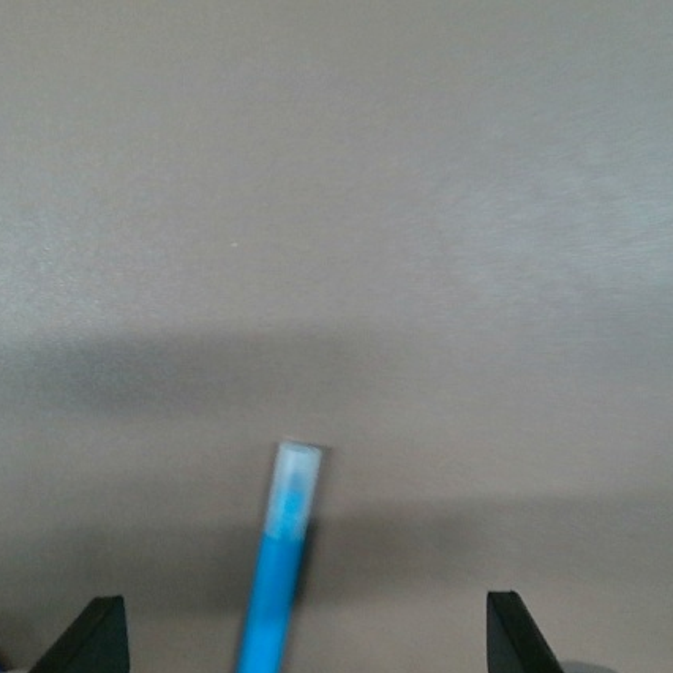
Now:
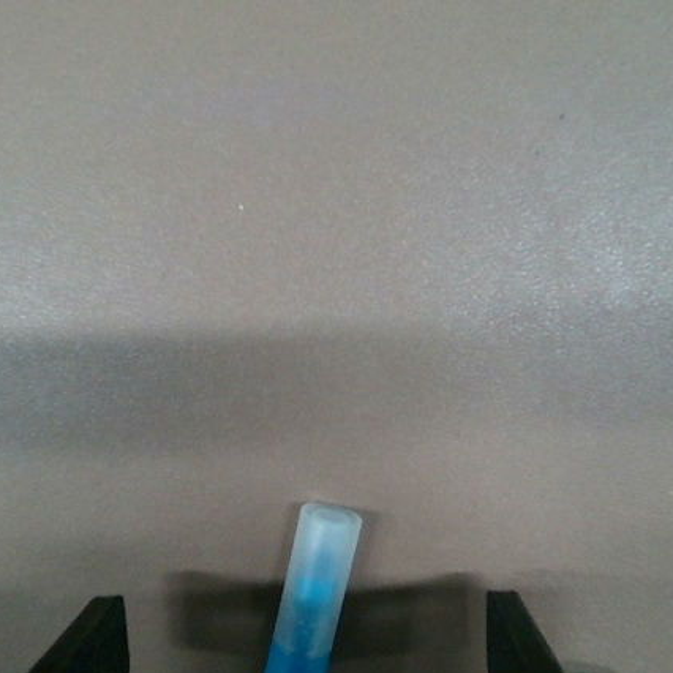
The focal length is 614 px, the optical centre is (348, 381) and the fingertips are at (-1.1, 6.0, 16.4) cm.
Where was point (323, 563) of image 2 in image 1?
[295, 480]
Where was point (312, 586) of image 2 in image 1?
[287, 499]
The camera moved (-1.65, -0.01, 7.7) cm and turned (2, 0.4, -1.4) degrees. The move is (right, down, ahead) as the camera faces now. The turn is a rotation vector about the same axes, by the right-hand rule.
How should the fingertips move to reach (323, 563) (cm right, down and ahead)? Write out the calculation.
In image 1: (295, 480)
Lens distortion: small
Without the rotation = (295, 480) rotated by (-2, -0.4, 1.4) degrees = (288, 501)
Parallax in y = 501 - 563 = -62 px
Pixels from centre = 501 - 381 = 120 px
Depth = (focal length * move down - pixels from centre * move ahead) / parallax = (614 * (-0.01) - 120 * 7.7) / (-62) = (-6.14 - 924) / (-62) = -930.14 / (-62) = 15.0 cm
Right of the camera = (x - centre x) * depth / focal length = (323 - 348) * 15.0 / 614 = -0.6 cm
Down from the camera = (y - centre y) * depth / focal length = (563 - 381) * 15.0 / 614 = 4.4 cm
Offset = (right, down, depth) - fingertips = (-0.6, 4.4, 15.0) - (-1.1, 6.0, 16.4) = (0.5, -1.6, -1.4) cm
Would closing now pinch that exact spot? maybe
